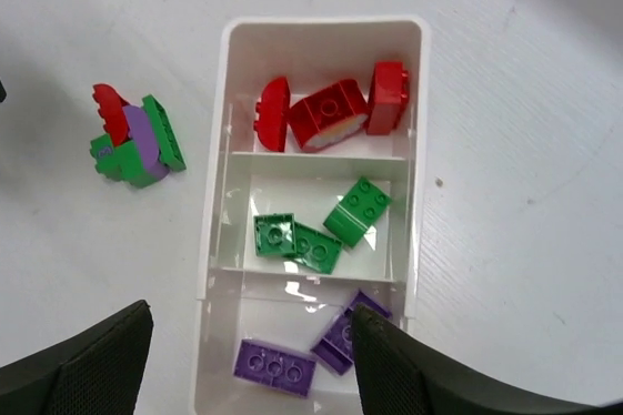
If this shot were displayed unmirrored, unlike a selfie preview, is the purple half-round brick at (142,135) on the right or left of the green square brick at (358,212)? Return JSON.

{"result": "left"}

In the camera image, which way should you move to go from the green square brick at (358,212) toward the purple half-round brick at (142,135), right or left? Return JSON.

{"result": "left"}

